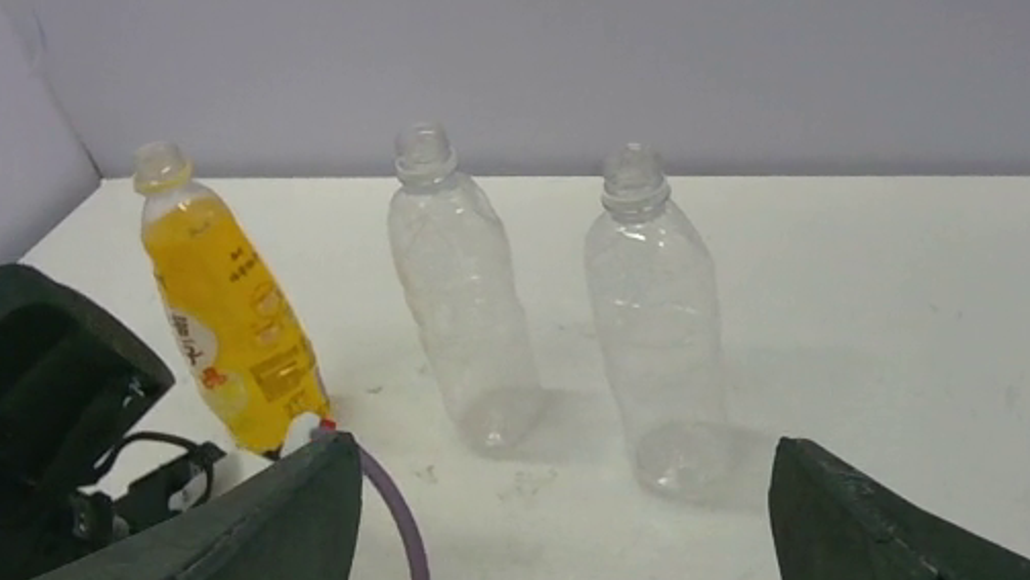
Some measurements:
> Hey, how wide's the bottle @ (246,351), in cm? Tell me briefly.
6.2 centimeters, roughly.
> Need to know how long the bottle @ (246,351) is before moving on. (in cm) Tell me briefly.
19.1 centimeters end to end.
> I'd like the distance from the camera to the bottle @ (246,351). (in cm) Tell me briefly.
I'd say 53.7 centimeters.
